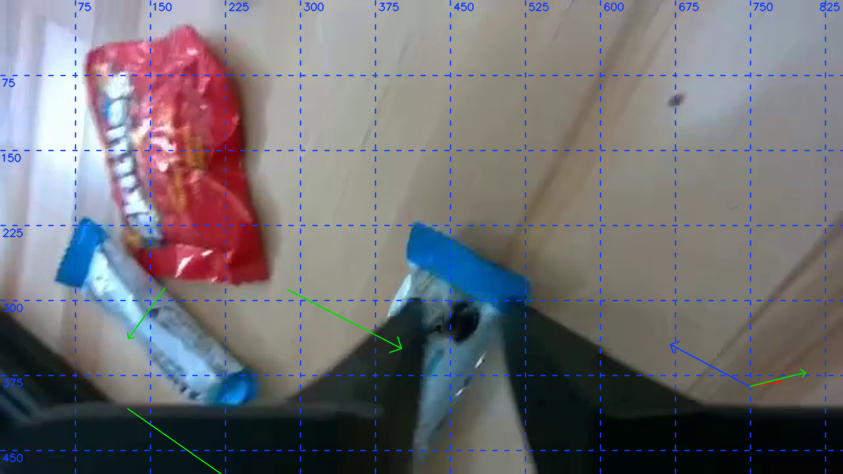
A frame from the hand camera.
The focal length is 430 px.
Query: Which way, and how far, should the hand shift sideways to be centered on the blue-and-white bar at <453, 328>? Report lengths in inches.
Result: left: 0.1 inches
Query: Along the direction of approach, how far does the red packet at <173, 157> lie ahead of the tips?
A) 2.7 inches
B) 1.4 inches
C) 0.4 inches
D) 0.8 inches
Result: B
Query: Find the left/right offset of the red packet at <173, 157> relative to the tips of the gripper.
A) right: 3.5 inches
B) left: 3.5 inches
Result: B
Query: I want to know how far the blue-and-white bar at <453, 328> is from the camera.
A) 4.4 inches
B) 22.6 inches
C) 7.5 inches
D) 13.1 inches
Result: A
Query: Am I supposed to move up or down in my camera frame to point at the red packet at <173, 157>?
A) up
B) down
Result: A
